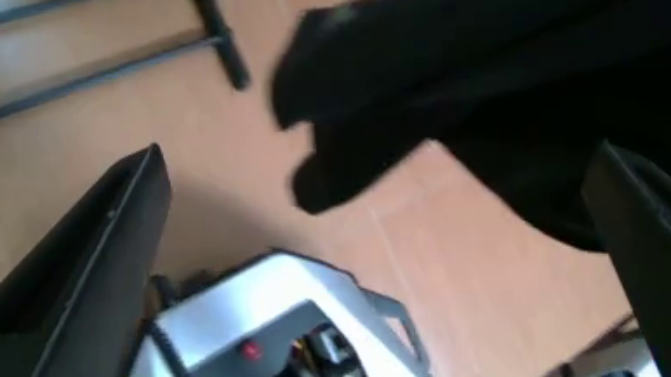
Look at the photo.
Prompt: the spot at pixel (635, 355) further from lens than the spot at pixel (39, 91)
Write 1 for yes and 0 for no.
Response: 0

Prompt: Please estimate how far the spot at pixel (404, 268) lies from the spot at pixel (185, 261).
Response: 52.0cm

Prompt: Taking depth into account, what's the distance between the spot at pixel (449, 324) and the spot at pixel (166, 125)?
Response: 81.4cm

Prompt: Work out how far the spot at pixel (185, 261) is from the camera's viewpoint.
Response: 115.4cm

